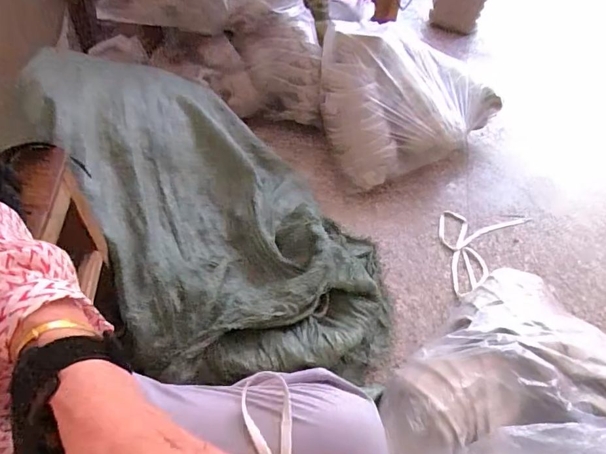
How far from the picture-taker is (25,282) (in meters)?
0.270

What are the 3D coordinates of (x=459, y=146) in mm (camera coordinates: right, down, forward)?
(439, -225, 1205)

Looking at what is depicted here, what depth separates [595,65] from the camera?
170.9cm

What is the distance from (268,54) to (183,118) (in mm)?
336

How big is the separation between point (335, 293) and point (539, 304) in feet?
1.217

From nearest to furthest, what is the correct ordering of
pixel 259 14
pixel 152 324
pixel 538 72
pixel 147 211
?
pixel 152 324 → pixel 147 211 → pixel 259 14 → pixel 538 72

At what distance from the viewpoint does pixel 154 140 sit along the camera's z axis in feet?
2.743

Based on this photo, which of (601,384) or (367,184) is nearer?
(601,384)

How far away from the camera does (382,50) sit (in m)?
1.068

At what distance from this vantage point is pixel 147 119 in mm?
830

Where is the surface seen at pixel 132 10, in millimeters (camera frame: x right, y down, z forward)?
(-357, -455, 901)

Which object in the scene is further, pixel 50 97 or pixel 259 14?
pixel 259 14

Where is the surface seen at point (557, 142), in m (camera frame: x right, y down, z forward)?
(0.973, -0.321, 1.641)

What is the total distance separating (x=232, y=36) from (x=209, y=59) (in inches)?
3.34

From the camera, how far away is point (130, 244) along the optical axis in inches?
28.61

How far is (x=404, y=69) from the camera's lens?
1.088 meters

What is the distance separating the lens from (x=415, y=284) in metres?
0.950

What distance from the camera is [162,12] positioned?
0.925m

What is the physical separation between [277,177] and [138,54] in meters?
0.513

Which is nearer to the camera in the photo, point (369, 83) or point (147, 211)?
point (147, 211)

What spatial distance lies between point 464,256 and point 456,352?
0.379m

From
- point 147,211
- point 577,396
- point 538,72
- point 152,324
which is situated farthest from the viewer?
point 538,72

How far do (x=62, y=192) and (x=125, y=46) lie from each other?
2.408ft
